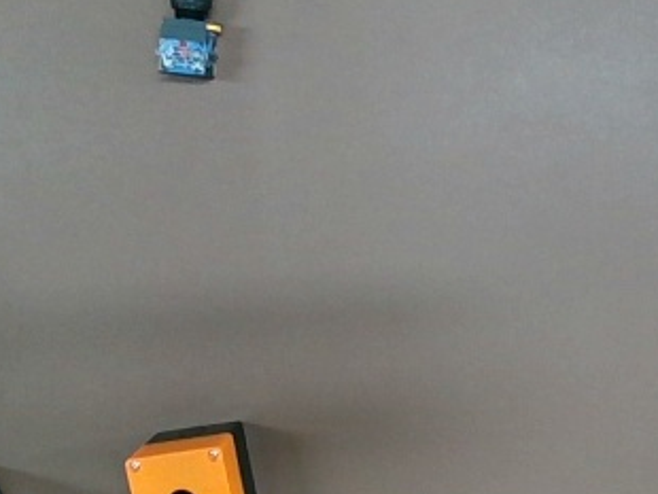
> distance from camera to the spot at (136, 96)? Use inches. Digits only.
25.8
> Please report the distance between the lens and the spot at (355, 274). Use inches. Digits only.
25.3
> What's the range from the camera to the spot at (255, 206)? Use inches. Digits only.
25.5
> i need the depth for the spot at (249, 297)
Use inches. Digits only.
25.9
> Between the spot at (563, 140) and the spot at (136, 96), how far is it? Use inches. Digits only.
12.8
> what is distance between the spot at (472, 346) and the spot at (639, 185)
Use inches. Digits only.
7.1
